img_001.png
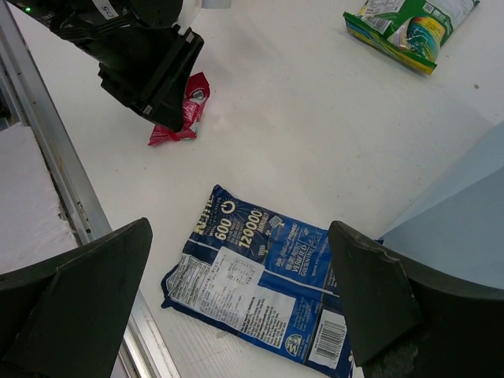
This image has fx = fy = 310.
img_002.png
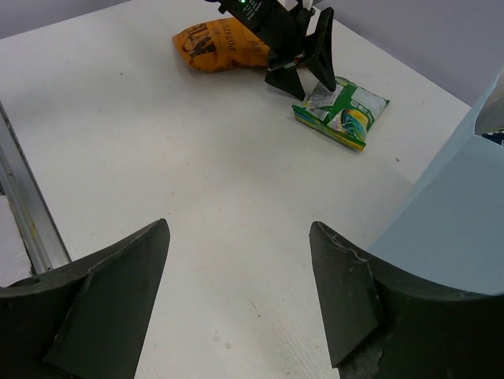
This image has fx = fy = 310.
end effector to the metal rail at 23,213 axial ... 7 inches
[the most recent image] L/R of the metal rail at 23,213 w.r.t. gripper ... left
